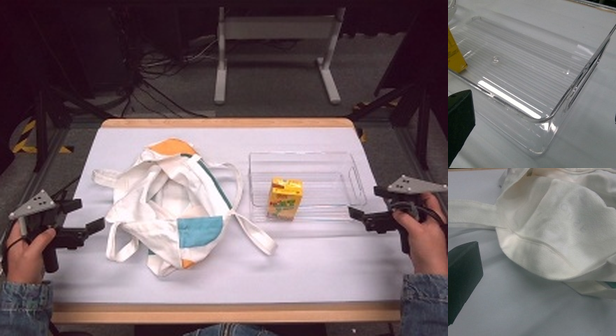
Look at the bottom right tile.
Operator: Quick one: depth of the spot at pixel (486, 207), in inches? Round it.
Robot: around 7 in
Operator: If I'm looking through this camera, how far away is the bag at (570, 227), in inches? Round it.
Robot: around 6 in
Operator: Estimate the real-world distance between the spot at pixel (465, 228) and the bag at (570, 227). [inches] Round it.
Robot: around 6 in
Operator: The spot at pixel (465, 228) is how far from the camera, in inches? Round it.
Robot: around 9 in
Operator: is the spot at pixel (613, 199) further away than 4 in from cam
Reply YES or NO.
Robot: YES
